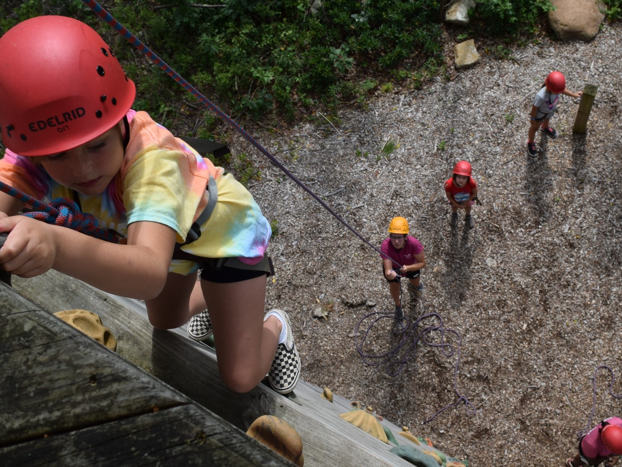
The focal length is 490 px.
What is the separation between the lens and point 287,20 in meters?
7.07

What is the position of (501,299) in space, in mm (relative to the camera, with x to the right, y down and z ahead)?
(2018, 699, 5320)

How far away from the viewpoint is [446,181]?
19.5ft

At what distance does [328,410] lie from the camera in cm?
284

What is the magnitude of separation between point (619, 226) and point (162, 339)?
5.07 metres

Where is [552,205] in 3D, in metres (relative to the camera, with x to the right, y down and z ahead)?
(2.71, -0.31, 5.67)

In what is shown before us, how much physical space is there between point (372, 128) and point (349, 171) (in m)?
0.72

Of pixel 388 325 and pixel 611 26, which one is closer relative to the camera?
pixel 388 325

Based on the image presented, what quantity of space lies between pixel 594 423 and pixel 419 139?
11.9ft

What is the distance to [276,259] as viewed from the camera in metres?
5.97

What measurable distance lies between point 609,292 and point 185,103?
5.73 meters

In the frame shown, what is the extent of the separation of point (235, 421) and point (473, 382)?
3435mm

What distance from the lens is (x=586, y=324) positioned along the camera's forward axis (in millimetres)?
5091

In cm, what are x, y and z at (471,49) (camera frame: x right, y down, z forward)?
(213, -245, 666)

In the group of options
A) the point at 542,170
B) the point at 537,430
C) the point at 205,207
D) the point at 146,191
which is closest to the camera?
the point at 146,191

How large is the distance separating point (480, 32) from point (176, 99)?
4.28 metres

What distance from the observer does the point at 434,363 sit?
5.16 meters

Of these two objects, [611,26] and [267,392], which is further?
[611,26]

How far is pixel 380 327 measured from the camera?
544cm

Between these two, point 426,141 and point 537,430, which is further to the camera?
point 426,141

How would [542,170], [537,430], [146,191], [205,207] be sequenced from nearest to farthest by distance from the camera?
[146,191] < [205,207] < [537,430] < [542,170]

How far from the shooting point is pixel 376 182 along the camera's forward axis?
244 inches

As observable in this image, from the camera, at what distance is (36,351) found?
644mm
